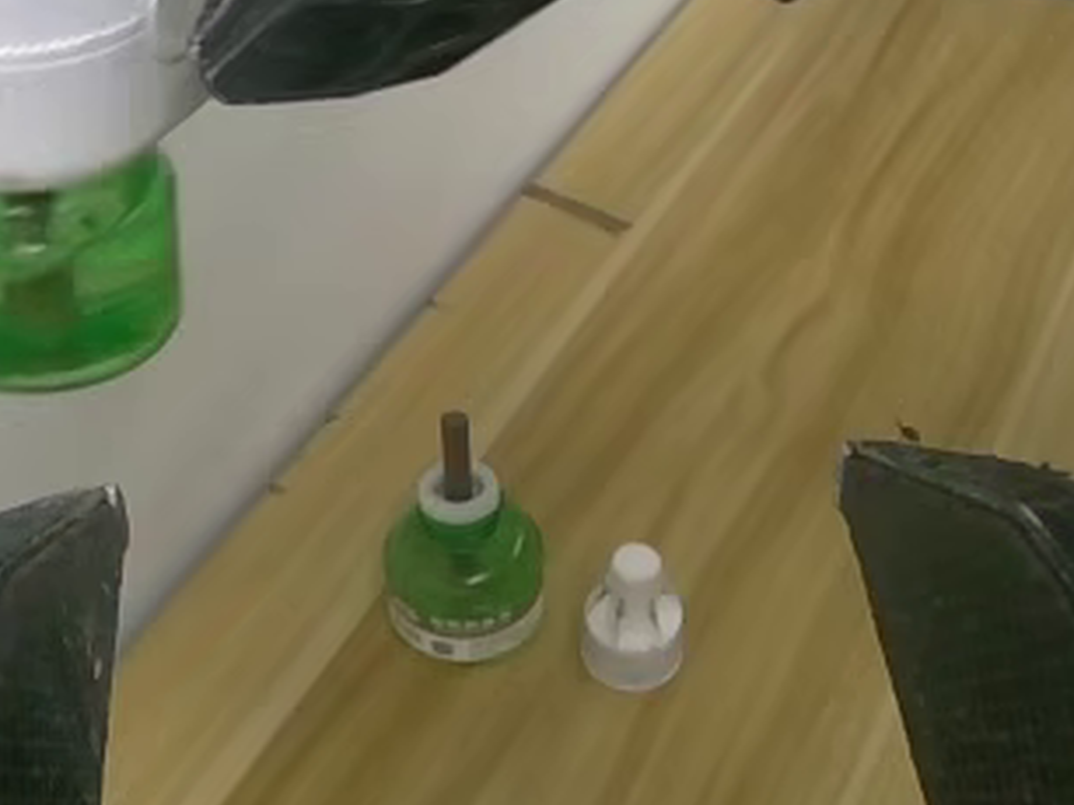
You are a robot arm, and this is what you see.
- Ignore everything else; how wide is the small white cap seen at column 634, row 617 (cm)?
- About 2.6cm
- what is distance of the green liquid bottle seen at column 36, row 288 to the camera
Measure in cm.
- About 18.3cm
